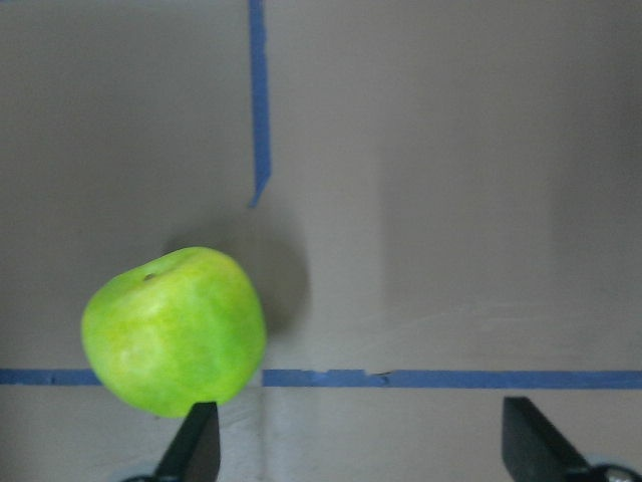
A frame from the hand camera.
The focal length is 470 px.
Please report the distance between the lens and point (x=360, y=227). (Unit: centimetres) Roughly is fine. 26 cm
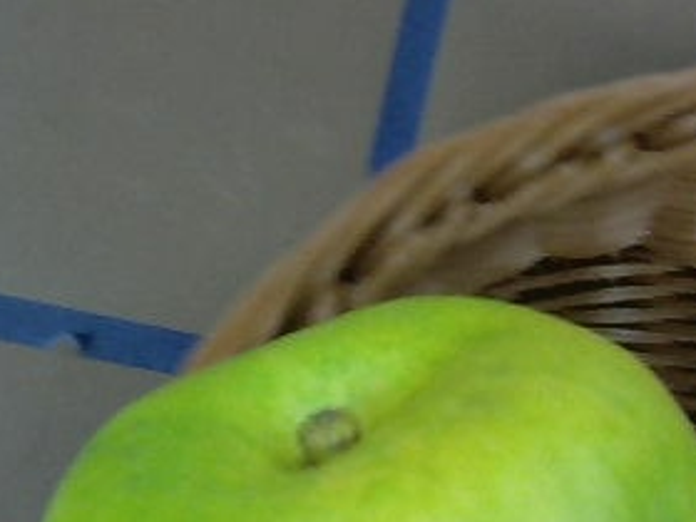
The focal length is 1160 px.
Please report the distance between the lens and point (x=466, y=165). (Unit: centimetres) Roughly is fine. 19 cm
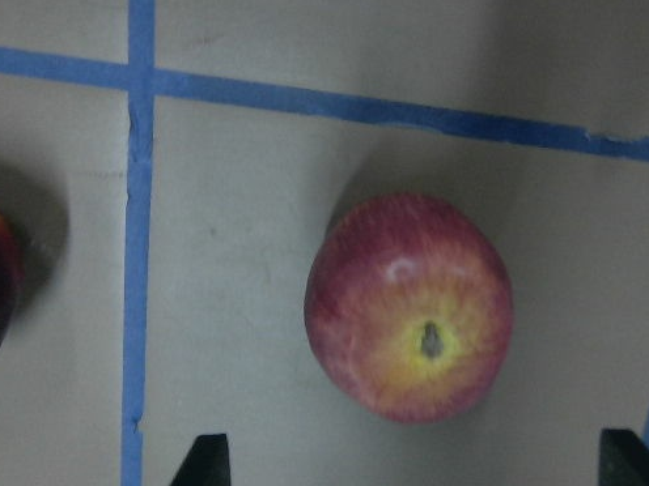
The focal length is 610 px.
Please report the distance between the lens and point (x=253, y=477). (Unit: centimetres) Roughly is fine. 30 cm
